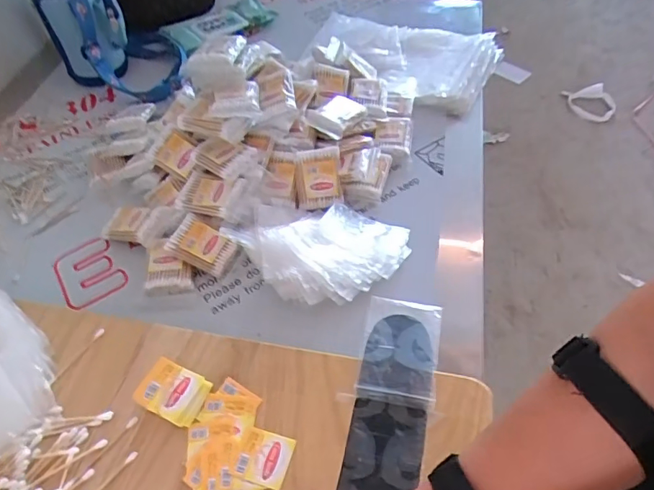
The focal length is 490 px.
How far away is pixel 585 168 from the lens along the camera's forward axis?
4.346ft

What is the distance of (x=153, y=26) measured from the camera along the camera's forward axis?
94.9 cm

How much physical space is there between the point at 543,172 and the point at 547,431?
1.186 metres

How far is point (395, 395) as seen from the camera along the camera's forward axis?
0.408 metres

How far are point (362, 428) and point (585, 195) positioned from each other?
3.597 feet

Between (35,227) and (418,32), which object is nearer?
(35,227)

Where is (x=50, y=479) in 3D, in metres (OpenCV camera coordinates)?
(-0.217, 0.183, 0.380)

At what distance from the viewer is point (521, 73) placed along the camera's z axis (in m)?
1.568

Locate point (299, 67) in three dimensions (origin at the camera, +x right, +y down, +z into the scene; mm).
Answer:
(-45, -289, 789)

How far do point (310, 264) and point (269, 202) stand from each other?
0.382 feet

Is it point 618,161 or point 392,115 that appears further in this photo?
point 618,161

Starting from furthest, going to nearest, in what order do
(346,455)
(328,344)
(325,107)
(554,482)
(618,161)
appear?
1. (618,161)
2. (325,107)
3. (328,344)
4. (346,455)
5. (554,482)

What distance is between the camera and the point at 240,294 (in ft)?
1.801

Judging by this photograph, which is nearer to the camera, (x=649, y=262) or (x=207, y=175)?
(x=207, y=175)

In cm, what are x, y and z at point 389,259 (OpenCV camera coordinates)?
(6.9, 1.6, 53.8)

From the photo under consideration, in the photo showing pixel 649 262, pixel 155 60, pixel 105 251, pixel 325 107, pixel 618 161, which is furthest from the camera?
pixel 618 161

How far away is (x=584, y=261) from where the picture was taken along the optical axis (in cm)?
111.0

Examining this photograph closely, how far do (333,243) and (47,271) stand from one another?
34.6 cm

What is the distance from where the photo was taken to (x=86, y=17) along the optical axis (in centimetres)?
73.3

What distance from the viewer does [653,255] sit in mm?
1085

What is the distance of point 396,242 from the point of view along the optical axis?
0.571 m

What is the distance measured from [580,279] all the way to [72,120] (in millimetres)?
1045
